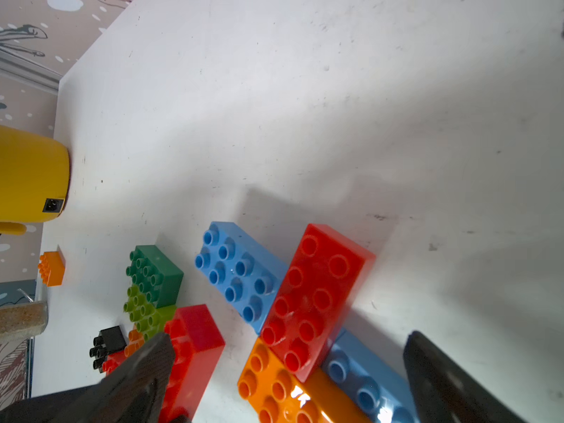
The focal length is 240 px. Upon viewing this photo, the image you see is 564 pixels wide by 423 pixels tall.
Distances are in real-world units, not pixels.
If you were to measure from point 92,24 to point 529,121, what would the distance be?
655mm

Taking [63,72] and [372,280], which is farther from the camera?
[63,72]

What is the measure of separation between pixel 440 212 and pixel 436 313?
0.05m

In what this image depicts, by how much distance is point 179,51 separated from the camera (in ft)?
0.89

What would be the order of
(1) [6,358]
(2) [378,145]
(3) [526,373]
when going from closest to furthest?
(3) [526,373] → (2) [378,145] → (1) [6,358]

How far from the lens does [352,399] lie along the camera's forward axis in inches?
4.46

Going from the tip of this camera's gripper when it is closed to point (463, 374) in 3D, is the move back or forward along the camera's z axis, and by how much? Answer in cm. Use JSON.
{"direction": "back", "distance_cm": 2.6}

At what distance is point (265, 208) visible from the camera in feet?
0.59

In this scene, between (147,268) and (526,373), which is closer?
(526,373)

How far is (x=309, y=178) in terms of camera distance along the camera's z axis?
0.16 m

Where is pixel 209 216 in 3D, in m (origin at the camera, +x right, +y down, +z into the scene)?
(-0.066, 0.005, 0.219)

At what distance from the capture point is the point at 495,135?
0.11 m

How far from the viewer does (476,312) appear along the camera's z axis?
0.11 meters

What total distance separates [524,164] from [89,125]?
1.867ft

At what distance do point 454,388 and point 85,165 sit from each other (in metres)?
0.55

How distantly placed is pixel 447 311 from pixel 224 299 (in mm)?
157

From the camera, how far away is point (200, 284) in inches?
8.63

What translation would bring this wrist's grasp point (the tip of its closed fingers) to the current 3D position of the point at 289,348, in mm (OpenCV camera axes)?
(1, 12, 19)

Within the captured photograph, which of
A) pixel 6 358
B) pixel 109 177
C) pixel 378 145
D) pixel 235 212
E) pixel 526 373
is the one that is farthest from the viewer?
pixel 6 358

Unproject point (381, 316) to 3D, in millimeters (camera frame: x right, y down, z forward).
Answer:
(55, 53, 129)

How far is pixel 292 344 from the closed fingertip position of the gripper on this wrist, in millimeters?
22

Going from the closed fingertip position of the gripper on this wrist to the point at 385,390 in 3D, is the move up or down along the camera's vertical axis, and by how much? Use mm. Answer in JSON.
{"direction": "down", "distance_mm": 25}

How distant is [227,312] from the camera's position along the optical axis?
0.20 m

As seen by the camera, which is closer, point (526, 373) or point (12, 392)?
point (526, 373)

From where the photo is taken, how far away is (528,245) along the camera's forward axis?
98mm

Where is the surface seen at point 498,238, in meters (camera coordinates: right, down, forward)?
(0.097, 0.011, 0.104)

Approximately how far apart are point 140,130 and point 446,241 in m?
0.35
